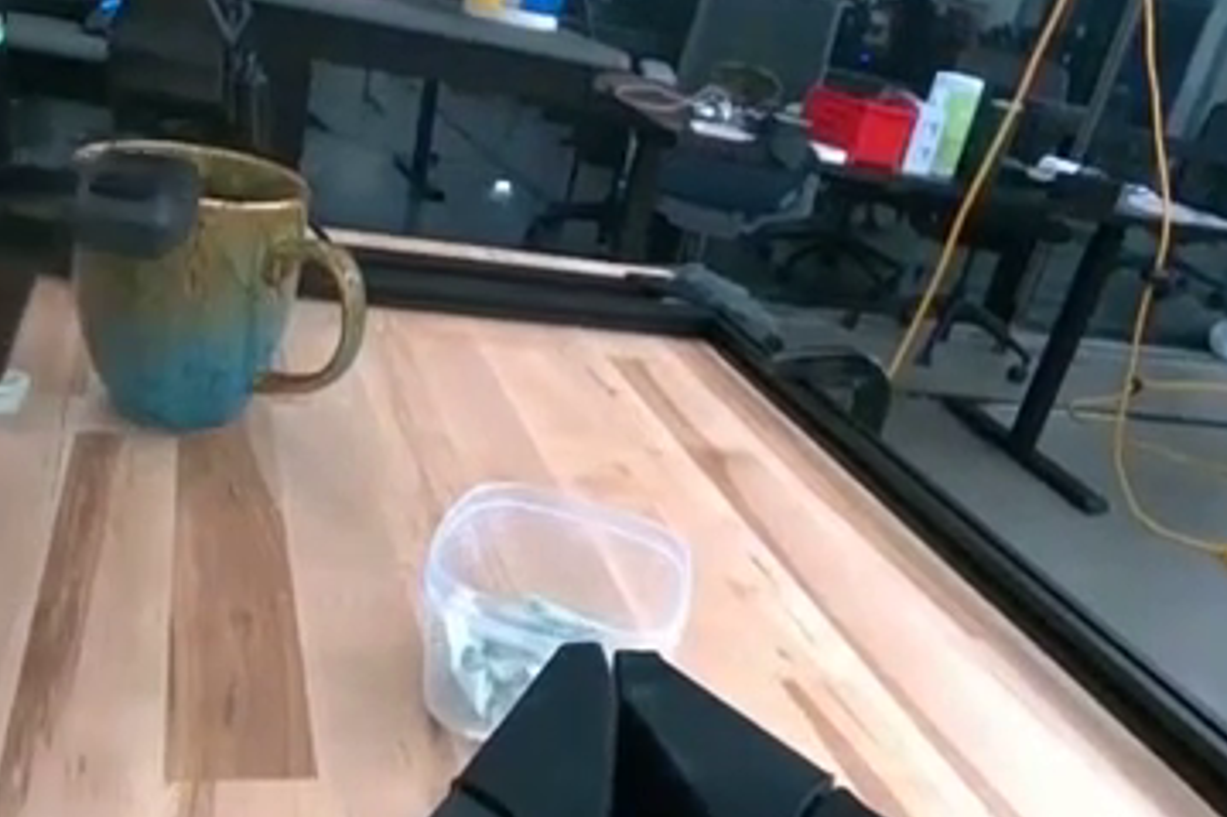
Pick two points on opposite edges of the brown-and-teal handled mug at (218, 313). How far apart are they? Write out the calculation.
Real size ≈ 12.8 cm
Edges: (218, 152), (218, 425)
Apparent size = 425 - 152 = 273 px
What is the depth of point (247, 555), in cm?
43.1
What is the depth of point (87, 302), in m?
0.485
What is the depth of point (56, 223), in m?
0.380
